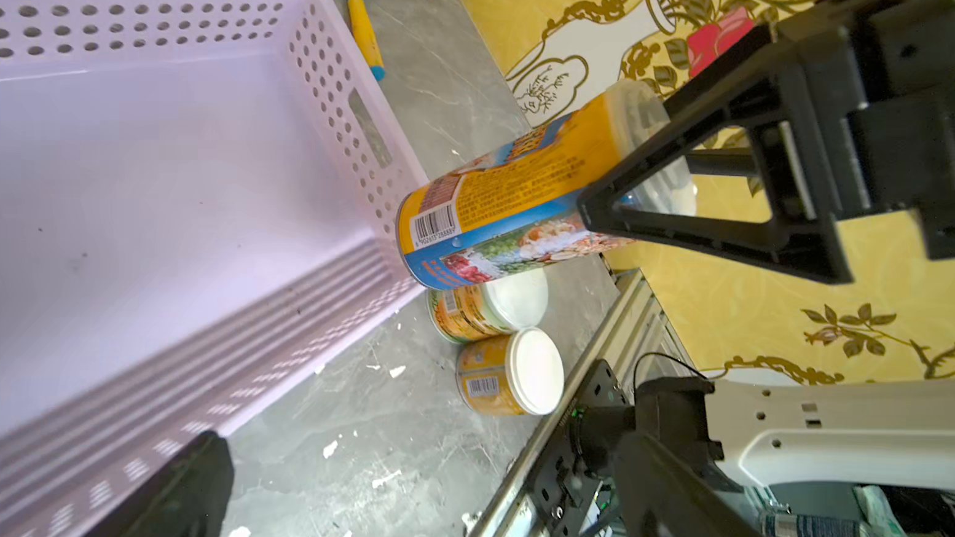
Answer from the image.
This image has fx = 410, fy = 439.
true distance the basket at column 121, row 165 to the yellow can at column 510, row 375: 32.4 cm
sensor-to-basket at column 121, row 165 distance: 28.2 cm
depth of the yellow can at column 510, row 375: 33.8 cm
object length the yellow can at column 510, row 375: 9.4 cm
